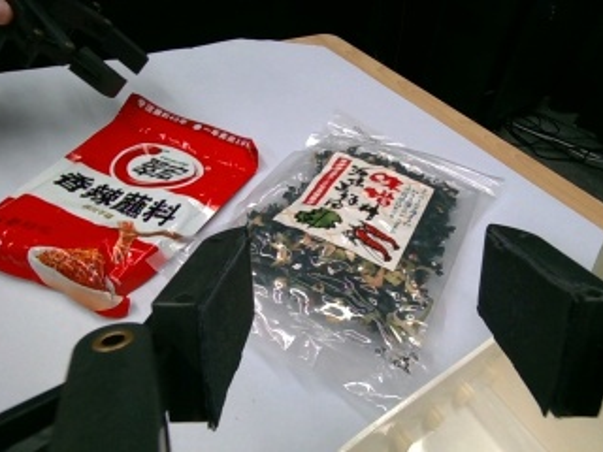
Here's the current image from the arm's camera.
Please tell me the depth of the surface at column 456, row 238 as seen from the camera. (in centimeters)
32.4 centimeters.
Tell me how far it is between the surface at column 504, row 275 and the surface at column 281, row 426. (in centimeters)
18.9 centimeters.
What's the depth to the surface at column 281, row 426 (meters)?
0.234 meters.
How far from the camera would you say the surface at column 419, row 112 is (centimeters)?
50.0 centimeters.
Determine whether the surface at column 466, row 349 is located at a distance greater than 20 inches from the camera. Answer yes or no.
No.
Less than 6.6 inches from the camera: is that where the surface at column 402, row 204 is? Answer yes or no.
No.
